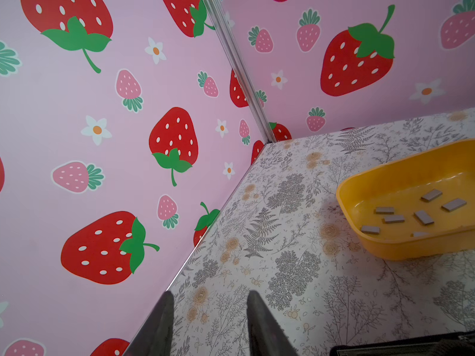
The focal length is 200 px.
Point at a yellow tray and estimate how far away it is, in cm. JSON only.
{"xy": [397, 247], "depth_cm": 29.6}
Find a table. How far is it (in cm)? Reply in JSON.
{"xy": [289, 247], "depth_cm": 45.3}
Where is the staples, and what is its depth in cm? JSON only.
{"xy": [424, 217], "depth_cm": 34.3}
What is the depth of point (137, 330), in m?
0.54
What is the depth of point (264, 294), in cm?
40.7
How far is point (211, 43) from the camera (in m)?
0.70
